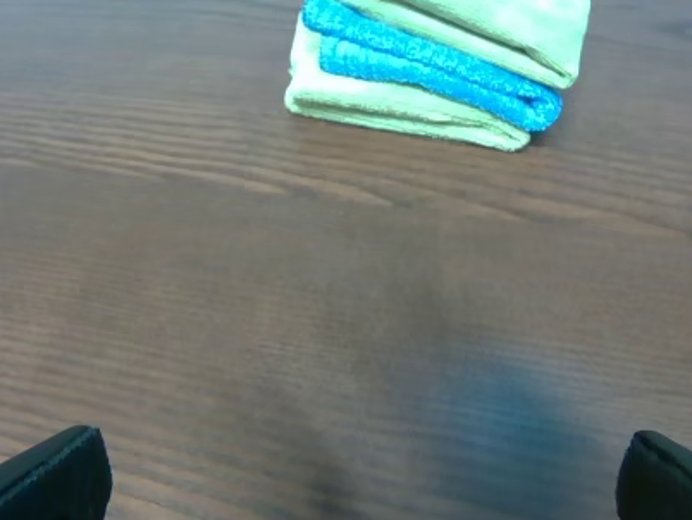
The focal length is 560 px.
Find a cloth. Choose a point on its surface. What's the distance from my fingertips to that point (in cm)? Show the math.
Where the fingertips would meet: at (353, 457), depth: about 9.5 cm
Cloth: at (372, 52), depth: about 32.1 cm
Forward = object depth - fingertip depth = 32.1 - 9.5 = 22.6 cm
Right of the fingertips: about 0.9 cm
Down from the fingertips: about -15.3 cm
Distance = sqrt(forward^2 + right^2 + down^2) = sqrt(22.6^2 + 0.9^2 + (-15.3)^2) = 27.3 cm
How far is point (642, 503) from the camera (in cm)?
8.7
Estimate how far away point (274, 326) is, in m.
0.263
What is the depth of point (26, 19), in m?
0.471
